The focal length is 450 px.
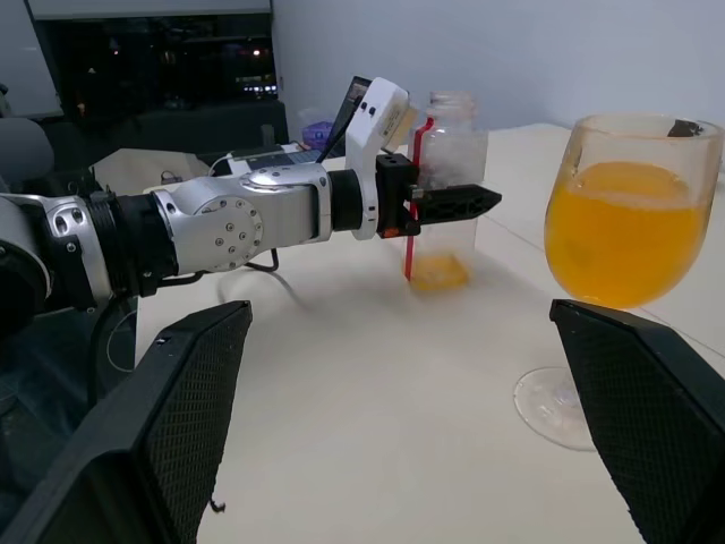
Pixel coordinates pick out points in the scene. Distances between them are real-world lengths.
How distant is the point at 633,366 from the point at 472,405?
0.759ft

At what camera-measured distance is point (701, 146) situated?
0.187m

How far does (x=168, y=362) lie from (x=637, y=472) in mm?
78

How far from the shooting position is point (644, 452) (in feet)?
0.233

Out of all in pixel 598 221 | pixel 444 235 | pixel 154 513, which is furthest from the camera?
pixel 444 235

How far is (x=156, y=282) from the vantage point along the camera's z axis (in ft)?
0.979

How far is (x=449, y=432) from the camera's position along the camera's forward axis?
27.4 cm

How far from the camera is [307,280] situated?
0.427 metres

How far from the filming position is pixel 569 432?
269mm

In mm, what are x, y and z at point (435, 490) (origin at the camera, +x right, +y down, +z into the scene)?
(43, 119, 241)

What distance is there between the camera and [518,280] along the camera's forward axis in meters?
0.417

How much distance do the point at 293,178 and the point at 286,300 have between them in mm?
120

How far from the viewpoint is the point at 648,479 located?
70mm

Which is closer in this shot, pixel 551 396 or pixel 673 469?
pixel 673 469

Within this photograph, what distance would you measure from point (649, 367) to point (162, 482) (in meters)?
0.075

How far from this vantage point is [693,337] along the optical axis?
0.341 meters

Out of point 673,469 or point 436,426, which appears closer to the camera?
point 673,469

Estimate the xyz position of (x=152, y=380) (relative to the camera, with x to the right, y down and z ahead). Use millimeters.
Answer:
(-30, 16, 65)

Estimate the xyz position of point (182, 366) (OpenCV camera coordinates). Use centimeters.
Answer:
(-2.7, 1.5, 6.8)

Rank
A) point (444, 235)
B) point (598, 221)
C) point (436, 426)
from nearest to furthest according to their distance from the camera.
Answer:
1. point (598, 221)
2. point (436, 426)
3. point (444, 235)

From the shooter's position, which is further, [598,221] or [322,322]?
[322,322]

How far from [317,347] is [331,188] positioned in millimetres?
122

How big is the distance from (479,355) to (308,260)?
0.207 meters
